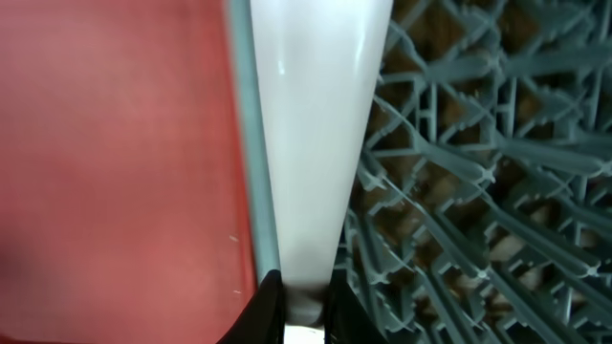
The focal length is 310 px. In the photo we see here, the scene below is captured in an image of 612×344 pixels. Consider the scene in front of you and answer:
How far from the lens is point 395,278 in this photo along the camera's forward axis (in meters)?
0.259

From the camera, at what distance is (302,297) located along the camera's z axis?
0.081 meters

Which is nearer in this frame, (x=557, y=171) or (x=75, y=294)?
(x=557, y=171)

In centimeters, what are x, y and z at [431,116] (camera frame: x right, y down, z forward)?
(9.2, -3.9, 22.1)

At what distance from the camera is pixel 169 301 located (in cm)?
28.4

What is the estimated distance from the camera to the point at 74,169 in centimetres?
26.2

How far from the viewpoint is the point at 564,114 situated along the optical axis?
20.9 centimetres

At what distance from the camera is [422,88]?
0.216 meters

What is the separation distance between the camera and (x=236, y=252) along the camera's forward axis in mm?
268

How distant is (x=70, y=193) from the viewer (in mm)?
268

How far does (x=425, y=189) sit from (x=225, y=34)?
7.51 inches

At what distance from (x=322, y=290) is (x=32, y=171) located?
0.304 meters

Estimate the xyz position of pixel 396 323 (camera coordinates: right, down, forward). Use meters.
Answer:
(0.074, 0.121, 0.244)

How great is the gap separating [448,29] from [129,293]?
34.2 centimetres

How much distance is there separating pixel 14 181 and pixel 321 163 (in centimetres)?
32.9

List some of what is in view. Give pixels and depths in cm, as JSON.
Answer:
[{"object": "dishwasher rack", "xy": [478, 191], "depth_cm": 22.3}, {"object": "white fork", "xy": [316, 115], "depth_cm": 5.7}]

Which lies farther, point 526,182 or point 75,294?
point 75,294
